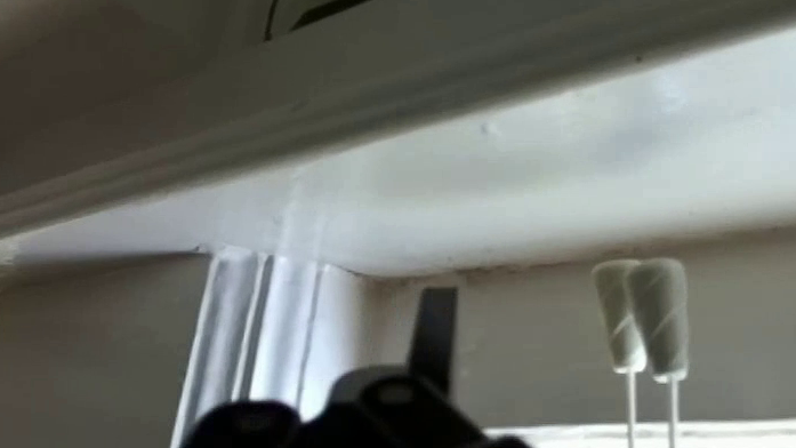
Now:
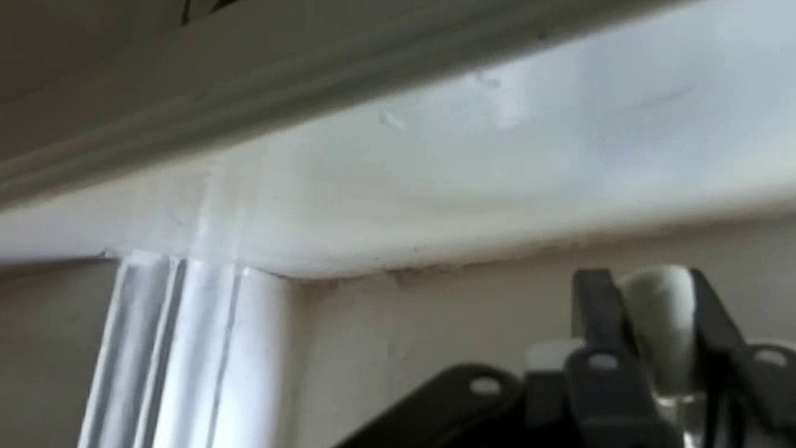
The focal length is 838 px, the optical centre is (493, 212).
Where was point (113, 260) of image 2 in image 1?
[206, 254]
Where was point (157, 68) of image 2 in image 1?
[246, 78]
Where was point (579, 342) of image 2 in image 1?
on the gripper
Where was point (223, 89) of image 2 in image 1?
[328, 100]
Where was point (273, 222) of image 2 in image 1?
[361, 222]
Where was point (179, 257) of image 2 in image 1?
[267, 254]
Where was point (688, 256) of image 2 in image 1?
[746, 261]
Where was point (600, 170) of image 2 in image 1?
[672, 179]
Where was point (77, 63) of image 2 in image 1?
[166, 73]
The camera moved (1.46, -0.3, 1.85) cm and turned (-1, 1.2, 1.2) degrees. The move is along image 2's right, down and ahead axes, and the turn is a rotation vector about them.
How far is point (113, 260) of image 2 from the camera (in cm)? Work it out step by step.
Match in image 1: (206, 254)
Lens distortion: small
With the camera's turn undone = (206, 254) rotated by (1, -1.2, -1.2) degrees = (187, 246)
Shift in x = 187 − 113 = 74 px
Pixels from centre = 187 − 493 = -306 px
Depth = (focal length × move right − pixels from centre × move ahead) ÷ shift = (838 × 1.46 − (-306) × 1.85) ÷ 74 = (1223.48 − (-566.1)) ÷ 74 = 1789.58 ÷ 74 = 24.2 cm
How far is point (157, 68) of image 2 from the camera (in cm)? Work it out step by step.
Match in image 1: (246, 78)
Lens distortion: small
With the camera's turn undone = (246, 78) rotated by (1, -1.2, -1.2) degrees = (223, 67)
Shift in x = 223 − 157 = 66 px
Pixels from centre = 223 − 493 = -270 px
Depth = (focal length × move right − pixels from centre × move ahead) ÷ shift = (838 × 1.46 − (-270) × 1.85) ÷ 66 = (1223.48 − (-499.5)) ÷ 66 = 1722.98 ÷ 66 = 26.1 cm
